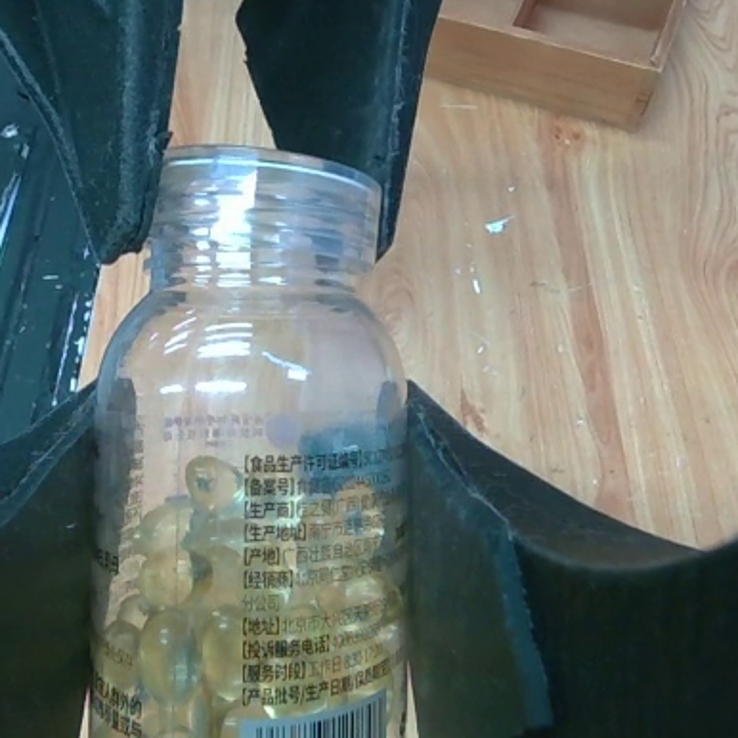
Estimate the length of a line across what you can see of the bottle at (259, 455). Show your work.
True size ≈ 4.5 cm
Edges: (98, 455), (402, 455)
Size in pixels = 402 - 98 = 304 px
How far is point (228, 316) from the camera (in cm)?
10.5
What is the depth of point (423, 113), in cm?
46.6
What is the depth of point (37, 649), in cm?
9.4
